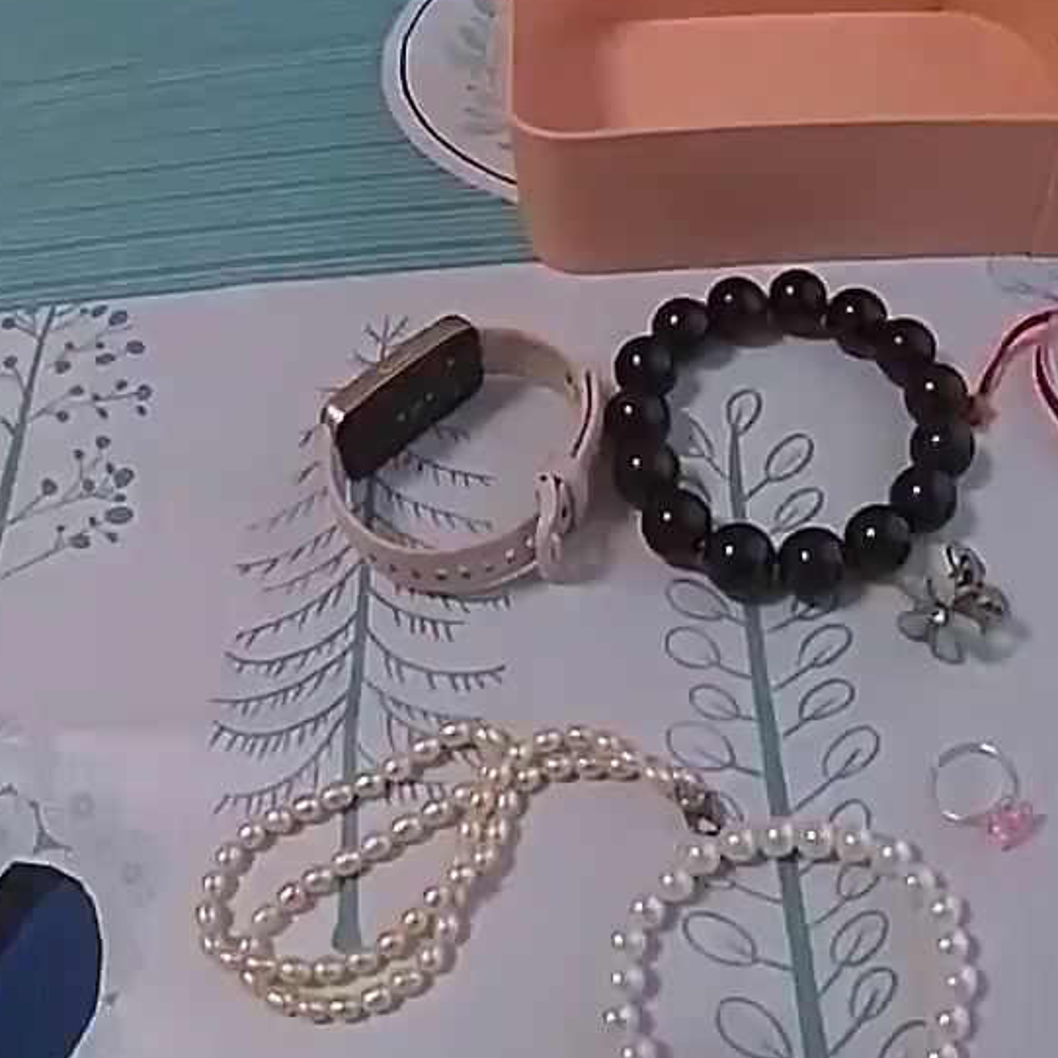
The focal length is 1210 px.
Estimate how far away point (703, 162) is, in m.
0.288
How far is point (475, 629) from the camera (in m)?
0.258
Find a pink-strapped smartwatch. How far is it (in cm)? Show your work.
Position in the image: (436, 371)
Edge pixels: (321, 426), (589, 487)
Size in pixels = √((589 - 321)² + (487 - 426)²) = 275 px
True size ≈ 6.2 cm
Depth = focal length · true size / size in pixels = 1210 · 6.2 / 275 = 27.3 cm
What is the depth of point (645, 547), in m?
0.268
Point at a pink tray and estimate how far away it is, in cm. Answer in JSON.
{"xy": [729, 81], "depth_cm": 36.7}
